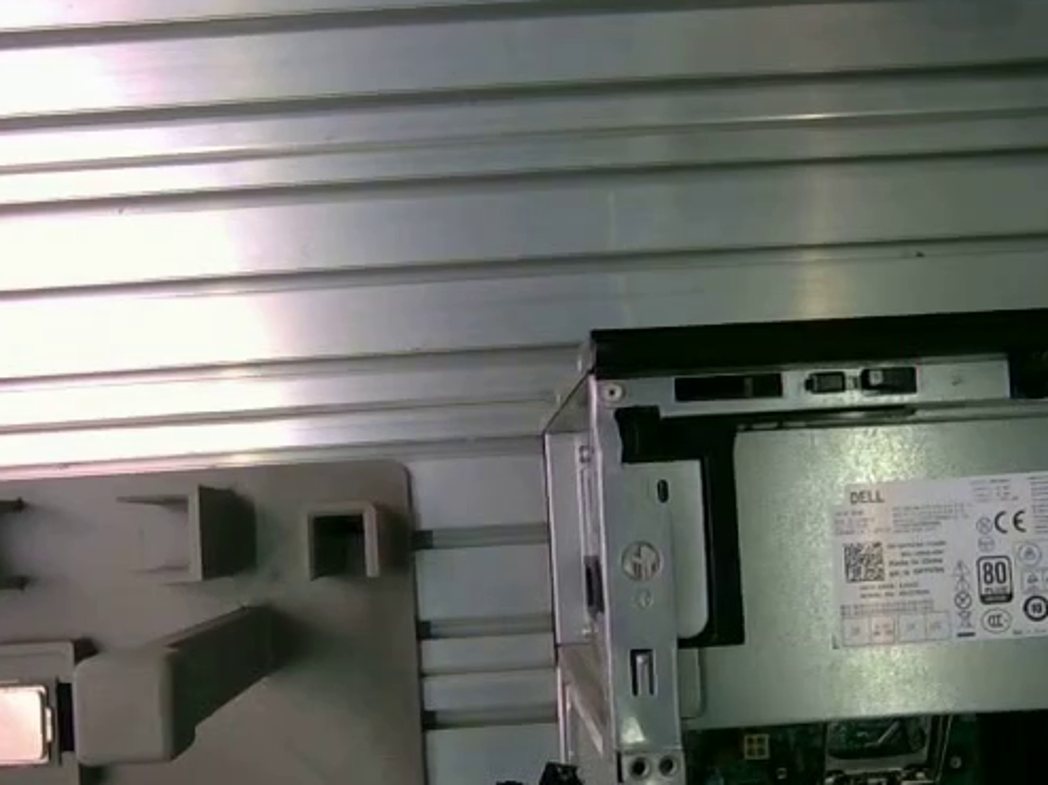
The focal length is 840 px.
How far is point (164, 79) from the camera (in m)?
0.38
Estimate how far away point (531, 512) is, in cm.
37.6
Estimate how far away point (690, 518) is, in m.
0.20
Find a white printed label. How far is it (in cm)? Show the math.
Pixel: (1019, 554)
Endpoints: (976, 478), (986, 637)
Apparent size = sqrt((986 - 976)^2 + (637 - 478)^2) = 159 px
True size: about 4.1 cm
Depth = focal length * true size / apparent size = 840 * 4.1 / 159 = 21.7 cm
